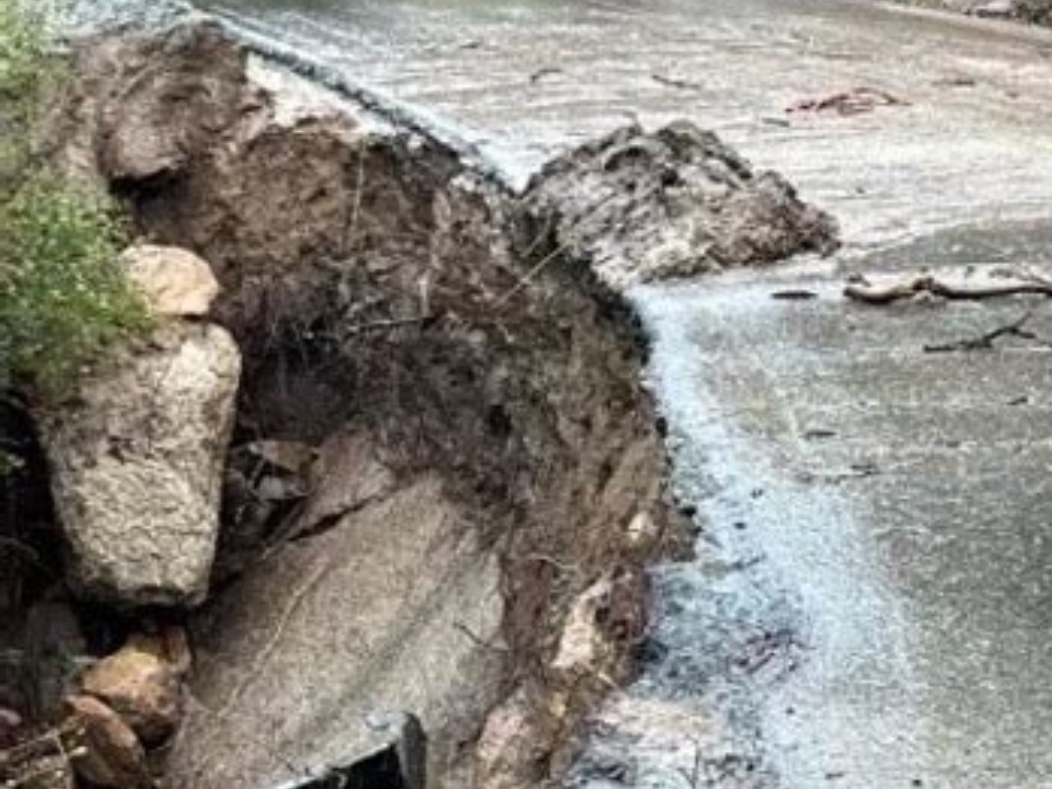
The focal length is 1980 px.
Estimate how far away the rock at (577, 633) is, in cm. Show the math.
Edges: (602, 577), (572, 676)
Physical size ~ 23.4 cm
Apparent size = sqrt((602 - 572)**2 + (676 - 577)**2) = 103 px
Distance = focal length * physical size / apparent size = 1980 * 23.4 / 103 = 449.8 cm
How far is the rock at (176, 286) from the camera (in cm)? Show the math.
Edges: (128, 281), (218, 281)
Physical size ~ 33.8 cm
Apparent size = 218 - 128 = 90 px
Distance = focal length * physical size / apparent size = 1980 * 33.8 / 90 = 743.6 cm
